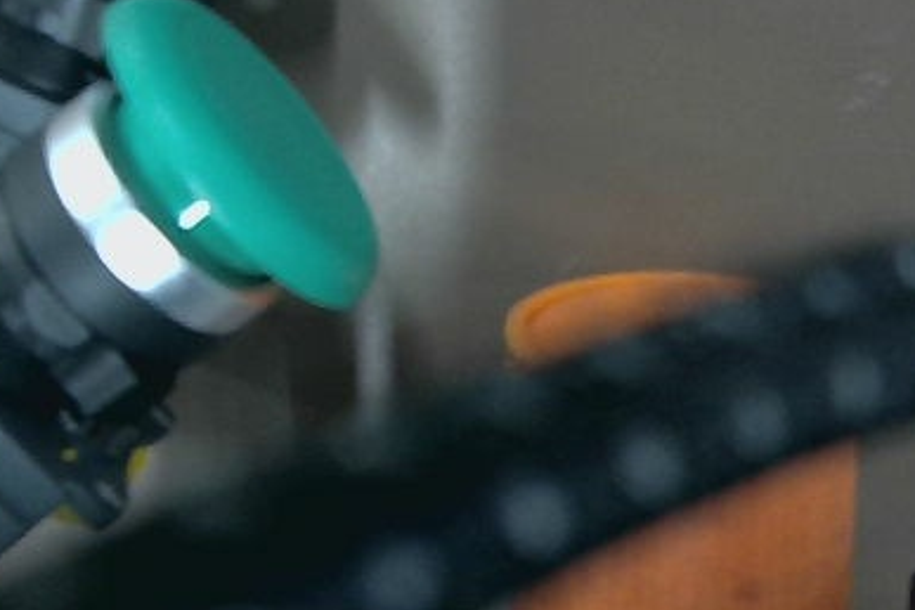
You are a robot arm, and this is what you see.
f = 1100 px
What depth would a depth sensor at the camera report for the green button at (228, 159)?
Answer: 10.4 cm
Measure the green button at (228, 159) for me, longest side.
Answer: 3.6 cm
